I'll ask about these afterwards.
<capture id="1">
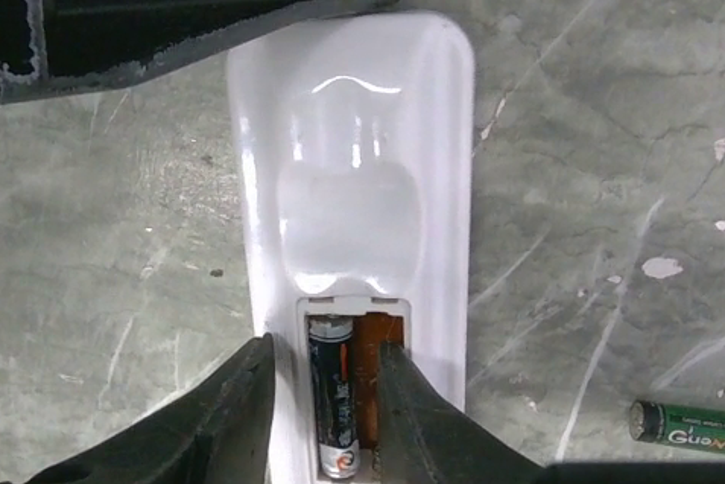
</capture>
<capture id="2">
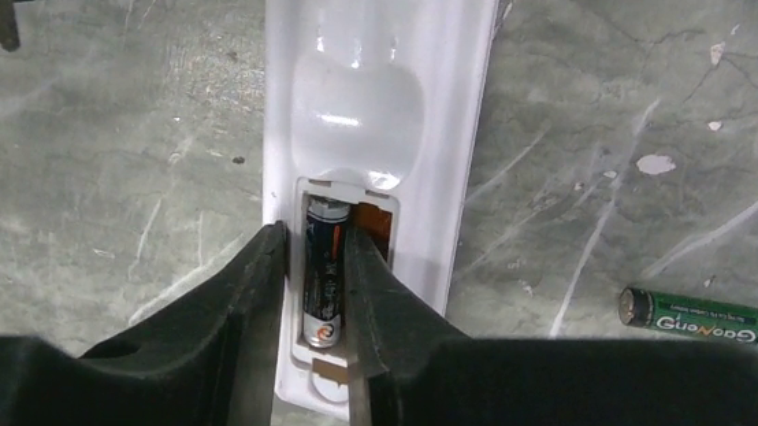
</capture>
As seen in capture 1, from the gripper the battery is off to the right.
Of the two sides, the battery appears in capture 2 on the right.
